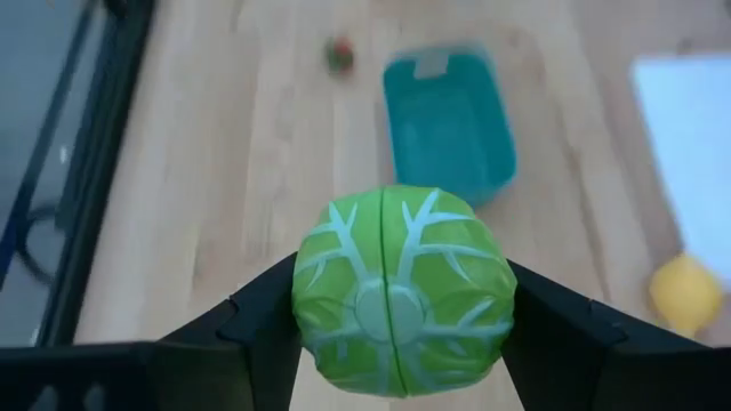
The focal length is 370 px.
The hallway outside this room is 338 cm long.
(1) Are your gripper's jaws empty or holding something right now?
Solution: They are holding something.
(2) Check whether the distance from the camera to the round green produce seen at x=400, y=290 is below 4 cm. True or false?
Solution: False.
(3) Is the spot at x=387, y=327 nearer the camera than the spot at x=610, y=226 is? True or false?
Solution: True.
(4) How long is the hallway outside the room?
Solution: The hallway is 338 cm long.
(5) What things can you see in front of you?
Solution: I can see a toy cabbage in my gripper, a teal container, a yellow lemon-like object, a small red and green object, and a white flat object on a wooden table.
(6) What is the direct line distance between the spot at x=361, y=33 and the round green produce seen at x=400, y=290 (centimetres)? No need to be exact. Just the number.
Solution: 45
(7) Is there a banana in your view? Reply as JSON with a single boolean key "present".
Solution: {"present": false}
